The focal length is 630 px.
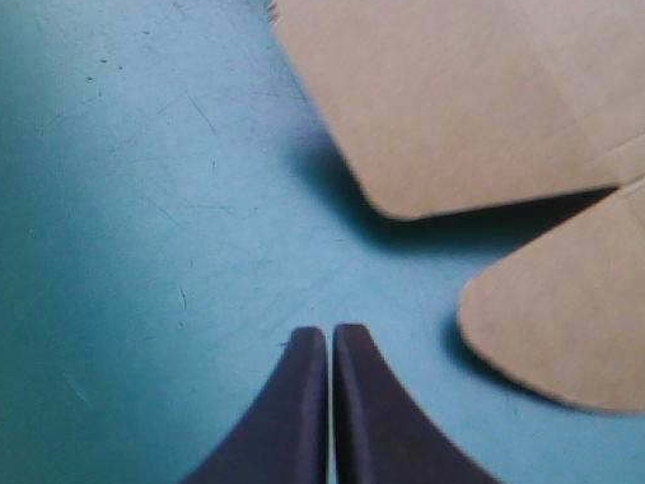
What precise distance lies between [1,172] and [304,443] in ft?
0.897

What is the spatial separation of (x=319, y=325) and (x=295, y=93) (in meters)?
0.127

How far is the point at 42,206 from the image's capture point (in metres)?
0.293

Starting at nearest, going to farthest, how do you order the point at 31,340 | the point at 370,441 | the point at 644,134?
the point at 370,441, the point at 644,134, the point at 31,340

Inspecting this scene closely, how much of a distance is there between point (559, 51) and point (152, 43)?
222 millimetres

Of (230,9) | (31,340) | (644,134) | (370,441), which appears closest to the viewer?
(370,441)

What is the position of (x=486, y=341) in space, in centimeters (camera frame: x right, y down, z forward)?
(6.4, 3.9, 24.9)

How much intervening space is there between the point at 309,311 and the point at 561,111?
0.429 ft

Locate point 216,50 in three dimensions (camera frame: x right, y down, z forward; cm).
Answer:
(-5.8, -10.5, 33.8)

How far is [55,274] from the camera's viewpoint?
10.97 inches

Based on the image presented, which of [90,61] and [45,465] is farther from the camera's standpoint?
[90,61]

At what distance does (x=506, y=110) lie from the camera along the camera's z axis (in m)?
0.216

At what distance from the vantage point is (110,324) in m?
0.270

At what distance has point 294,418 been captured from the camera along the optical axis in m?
0.085

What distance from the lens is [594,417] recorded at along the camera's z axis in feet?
0.852

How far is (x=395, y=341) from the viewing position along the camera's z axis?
0.888ft

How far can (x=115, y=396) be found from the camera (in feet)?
0.844

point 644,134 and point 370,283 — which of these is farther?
point 370,283

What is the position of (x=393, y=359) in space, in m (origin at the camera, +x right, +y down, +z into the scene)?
(0.030, 0.049, 0.267)

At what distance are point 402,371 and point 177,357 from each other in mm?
94

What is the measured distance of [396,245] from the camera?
0.291 meters

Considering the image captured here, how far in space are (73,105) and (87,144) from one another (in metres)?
0.026

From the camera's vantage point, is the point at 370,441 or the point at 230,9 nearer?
the point at 370,441
